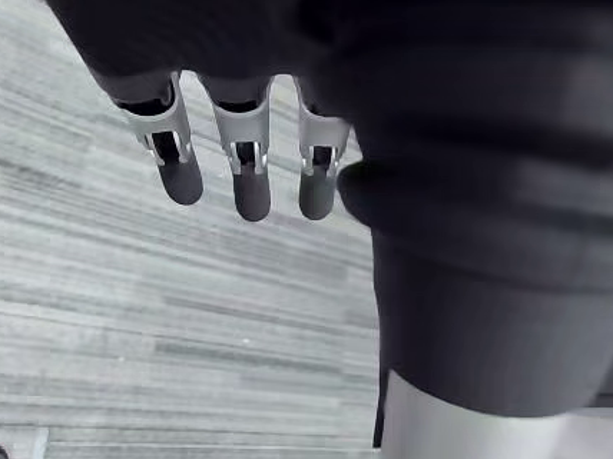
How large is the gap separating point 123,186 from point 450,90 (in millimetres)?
666

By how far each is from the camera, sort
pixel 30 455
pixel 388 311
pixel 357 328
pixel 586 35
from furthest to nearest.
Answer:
pixel 357 328 > pixel 30 455 > pixel 388 311 > pixel 586 35

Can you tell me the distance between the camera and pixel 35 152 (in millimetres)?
608

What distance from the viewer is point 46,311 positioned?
1.849 ft

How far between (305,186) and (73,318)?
1.660ft

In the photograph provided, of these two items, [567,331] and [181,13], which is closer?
[567,331]

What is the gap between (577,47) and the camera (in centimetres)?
4.2

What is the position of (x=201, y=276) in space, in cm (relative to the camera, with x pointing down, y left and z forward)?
(7.4, 16.0, 67.0)

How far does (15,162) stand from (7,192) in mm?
41

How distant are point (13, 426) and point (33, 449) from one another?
36mm

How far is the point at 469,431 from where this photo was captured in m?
0.060

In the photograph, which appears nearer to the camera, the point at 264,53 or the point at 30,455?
the point at 264,53

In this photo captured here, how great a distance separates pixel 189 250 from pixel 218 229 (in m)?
0.059

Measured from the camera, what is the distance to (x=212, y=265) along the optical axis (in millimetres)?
685

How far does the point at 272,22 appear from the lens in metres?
0.065

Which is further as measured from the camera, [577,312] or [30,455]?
[30,455]

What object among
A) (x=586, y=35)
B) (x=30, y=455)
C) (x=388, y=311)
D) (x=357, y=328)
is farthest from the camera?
(x=357, y=328)

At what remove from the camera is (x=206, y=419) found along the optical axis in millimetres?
616

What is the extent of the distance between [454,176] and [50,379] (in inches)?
24.71

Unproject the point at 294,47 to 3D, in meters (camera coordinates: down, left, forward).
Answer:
(-0.026, 0.002, 0.066)

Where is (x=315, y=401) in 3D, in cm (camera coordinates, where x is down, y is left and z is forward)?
(29.1, -1.5, 70.8)

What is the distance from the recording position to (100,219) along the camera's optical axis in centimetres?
62.4

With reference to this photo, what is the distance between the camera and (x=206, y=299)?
0.664m
